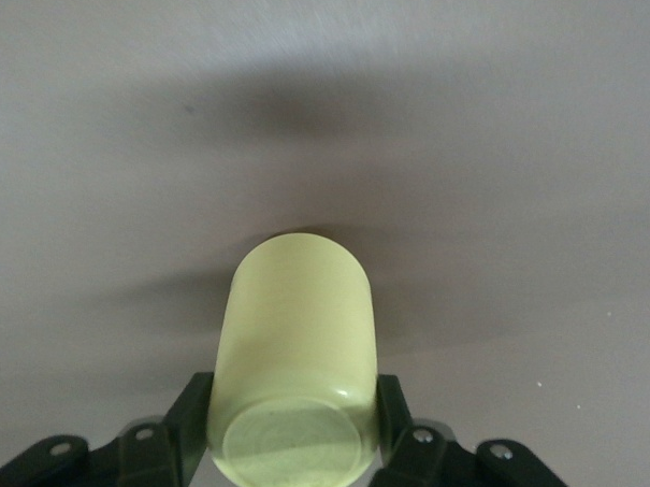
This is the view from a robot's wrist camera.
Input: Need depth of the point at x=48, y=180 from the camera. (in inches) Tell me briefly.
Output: Maybe 7.5 inches.
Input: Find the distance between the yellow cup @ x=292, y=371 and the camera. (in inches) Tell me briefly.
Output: Roughly 5.0 inches from the viewpoint.
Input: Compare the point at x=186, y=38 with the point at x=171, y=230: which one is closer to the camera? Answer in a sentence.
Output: I'd say the point at x=186, y=38.
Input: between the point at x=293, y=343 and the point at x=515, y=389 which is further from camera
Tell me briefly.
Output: The point at x=515, y=389, by depth.
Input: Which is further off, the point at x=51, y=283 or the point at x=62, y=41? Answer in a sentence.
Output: The point at x=51, y=283 is more distant.
